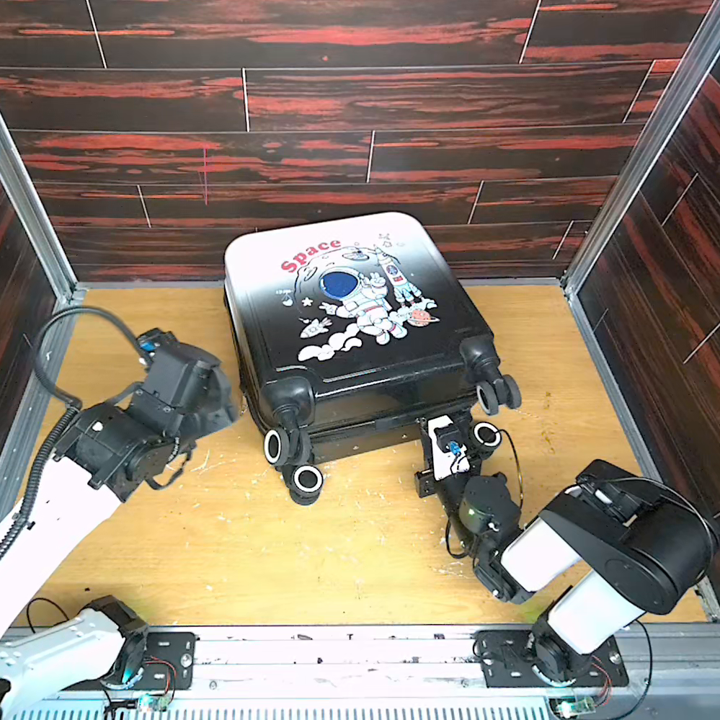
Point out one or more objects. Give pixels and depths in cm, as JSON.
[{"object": "front aluminium rail frame", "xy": [241, 674], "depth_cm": 74.7}]
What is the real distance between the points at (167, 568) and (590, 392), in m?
0.86
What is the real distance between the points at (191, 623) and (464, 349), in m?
0.58
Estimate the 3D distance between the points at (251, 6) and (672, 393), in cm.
95.9
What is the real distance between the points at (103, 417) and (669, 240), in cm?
98.6
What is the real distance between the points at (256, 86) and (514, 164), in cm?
50.6
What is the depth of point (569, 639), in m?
0.63
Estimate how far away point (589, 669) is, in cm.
68.8
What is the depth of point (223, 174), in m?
1.02
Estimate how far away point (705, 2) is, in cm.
80.4
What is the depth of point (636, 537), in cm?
47.9
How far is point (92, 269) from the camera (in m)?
1.24
